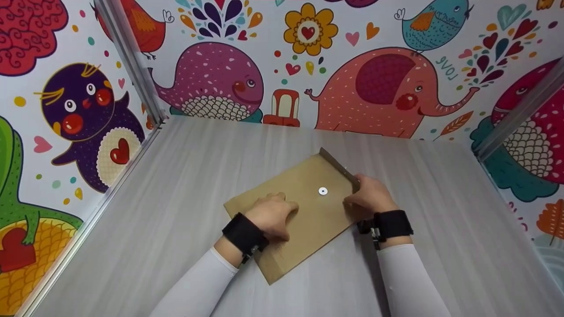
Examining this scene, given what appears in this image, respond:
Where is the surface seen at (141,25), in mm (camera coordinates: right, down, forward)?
(-398, -364, 648)

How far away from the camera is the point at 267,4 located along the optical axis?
58.2 cm

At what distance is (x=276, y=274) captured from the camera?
50.4 cm

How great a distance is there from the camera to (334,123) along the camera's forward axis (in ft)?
2.717

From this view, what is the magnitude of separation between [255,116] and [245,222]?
47.5 cm

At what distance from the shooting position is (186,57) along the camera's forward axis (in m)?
0.707

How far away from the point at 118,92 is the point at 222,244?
0.582m

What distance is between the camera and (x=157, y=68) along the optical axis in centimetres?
74.3

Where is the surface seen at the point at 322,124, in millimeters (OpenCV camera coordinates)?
(147, -110, 834)

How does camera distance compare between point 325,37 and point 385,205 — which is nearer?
point 385,205

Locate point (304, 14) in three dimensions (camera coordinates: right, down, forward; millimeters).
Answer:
(57, -359, 591)

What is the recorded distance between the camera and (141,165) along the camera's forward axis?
70.4cm

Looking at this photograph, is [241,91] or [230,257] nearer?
[230,257]

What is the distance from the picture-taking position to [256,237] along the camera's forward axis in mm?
456

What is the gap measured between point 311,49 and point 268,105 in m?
0.235

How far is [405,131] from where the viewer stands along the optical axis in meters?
0.827

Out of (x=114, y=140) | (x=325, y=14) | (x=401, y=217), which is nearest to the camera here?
(x=401, y=217)

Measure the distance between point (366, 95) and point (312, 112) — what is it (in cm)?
18.3

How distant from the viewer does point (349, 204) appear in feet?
2.066

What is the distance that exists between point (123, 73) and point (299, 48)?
542mm

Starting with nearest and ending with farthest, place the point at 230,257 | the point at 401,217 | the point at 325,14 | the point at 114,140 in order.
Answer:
the point at 230,257, the point at 401,217, the point at 325,14, the point at 114,140

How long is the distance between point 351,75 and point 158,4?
0.565 m

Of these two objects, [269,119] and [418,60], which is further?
[269,119]
